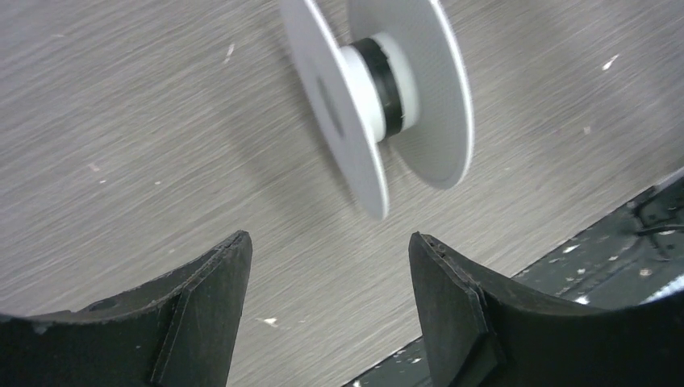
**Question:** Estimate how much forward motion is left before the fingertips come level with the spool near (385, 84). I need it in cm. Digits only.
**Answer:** 13.8

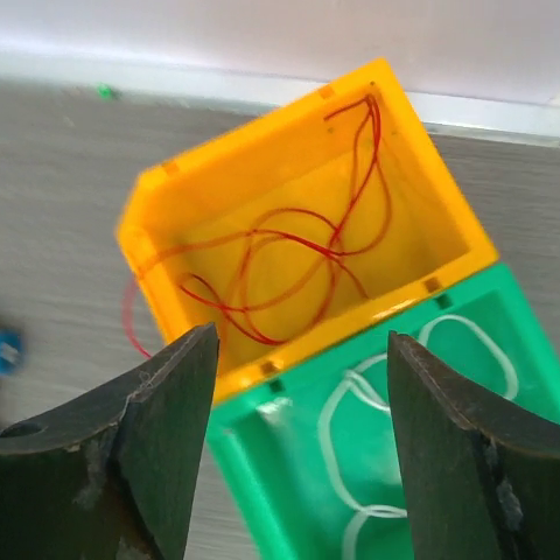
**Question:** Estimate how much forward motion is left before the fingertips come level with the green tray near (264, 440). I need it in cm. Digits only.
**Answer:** 3.6

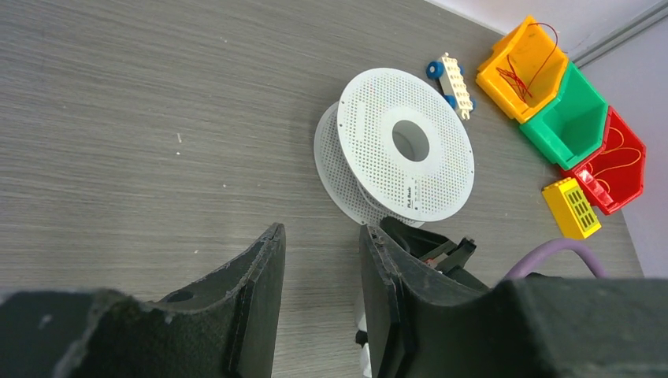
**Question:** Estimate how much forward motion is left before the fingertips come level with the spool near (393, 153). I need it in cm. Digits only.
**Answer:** 19.6

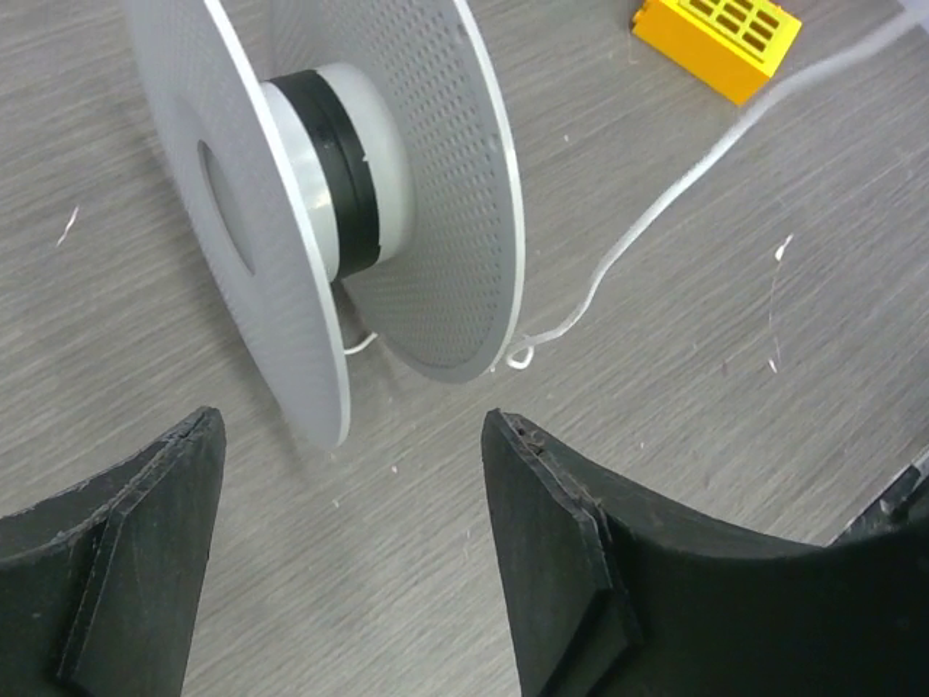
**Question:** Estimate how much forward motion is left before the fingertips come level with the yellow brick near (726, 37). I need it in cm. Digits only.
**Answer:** 35.5

